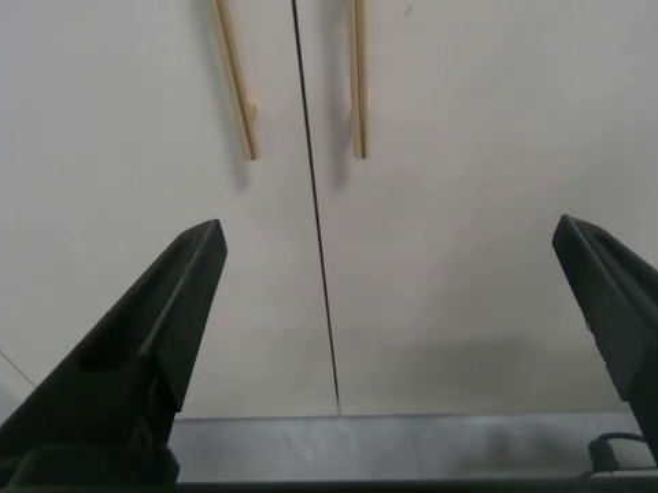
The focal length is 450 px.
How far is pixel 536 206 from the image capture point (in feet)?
1.269

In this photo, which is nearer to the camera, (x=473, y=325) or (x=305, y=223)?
(x=305, y=223)

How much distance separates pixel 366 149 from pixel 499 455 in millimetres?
648

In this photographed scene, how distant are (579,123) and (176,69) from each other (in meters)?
0.299

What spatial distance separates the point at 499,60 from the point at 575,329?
362 mm

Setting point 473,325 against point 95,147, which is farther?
point 473,325

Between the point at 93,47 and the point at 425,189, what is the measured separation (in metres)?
0.262

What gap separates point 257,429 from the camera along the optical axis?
80.9cm

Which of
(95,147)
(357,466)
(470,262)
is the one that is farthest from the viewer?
(357,466)

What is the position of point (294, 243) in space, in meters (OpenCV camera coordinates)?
(-0.032, -0.003, 0.425)

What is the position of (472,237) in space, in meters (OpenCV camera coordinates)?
(0.137, -0.008, 0.415)

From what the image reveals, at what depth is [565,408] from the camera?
660 millimetres

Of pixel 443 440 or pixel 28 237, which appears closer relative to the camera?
pixel 28 237

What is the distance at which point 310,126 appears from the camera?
341 millimetres

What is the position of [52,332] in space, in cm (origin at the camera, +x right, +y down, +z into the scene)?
(-31.3, 9.8, 52.5)

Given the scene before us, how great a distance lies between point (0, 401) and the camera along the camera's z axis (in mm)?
630

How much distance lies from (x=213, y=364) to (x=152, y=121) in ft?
1.117

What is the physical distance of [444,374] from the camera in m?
0.590

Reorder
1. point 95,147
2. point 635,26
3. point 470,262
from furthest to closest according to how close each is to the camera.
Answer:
1. point 470,262
2. point 95,147
3. point 635,26

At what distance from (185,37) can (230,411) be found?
0.539m

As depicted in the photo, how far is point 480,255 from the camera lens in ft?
1.418

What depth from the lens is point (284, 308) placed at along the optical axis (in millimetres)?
493

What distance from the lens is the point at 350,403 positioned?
65.0 centimetres
